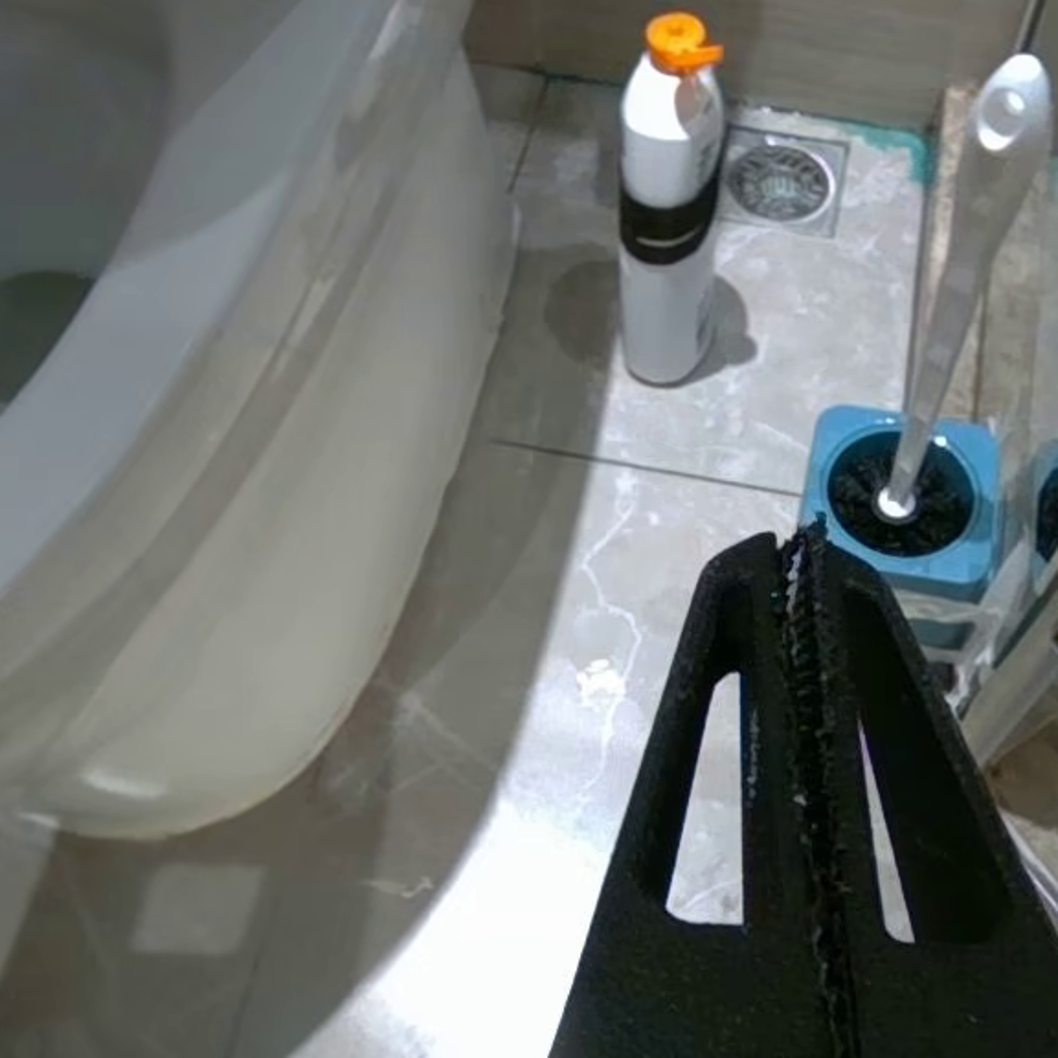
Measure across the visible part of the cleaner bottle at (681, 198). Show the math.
Real size ≈ 6.2 cm
Endpoints: (619, 197), (719, 199)
Size in pixels = √((719 − 619)² + (199 − 197)²) = 100 px
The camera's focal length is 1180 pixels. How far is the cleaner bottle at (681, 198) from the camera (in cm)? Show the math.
Distance = focal length × real size ÷ size in pixels = 1180 × 6.2 ÷ 100 = 73.2 cm
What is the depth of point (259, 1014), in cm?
67.6
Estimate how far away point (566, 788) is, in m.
0.731
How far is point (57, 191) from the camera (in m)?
0.575
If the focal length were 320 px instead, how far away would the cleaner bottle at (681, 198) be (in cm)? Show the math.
Distance = focal length × real size ÷ size in pixels = 320 × 6.2 ÷ 100 = 19.8 cm
